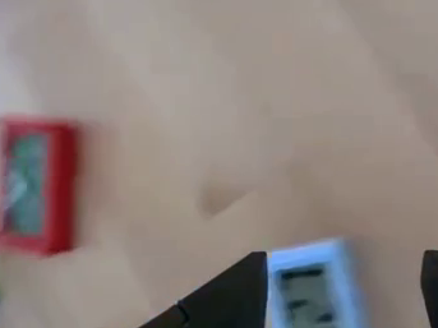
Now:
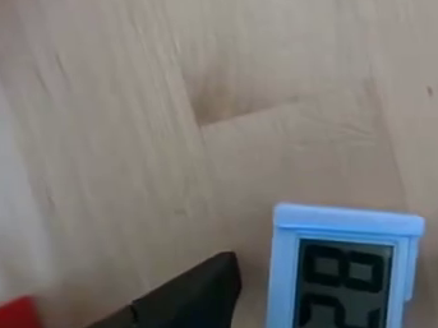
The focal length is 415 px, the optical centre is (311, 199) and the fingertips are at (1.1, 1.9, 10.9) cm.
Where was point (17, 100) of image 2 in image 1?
[121, 232]
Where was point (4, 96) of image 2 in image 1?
[115, 233]
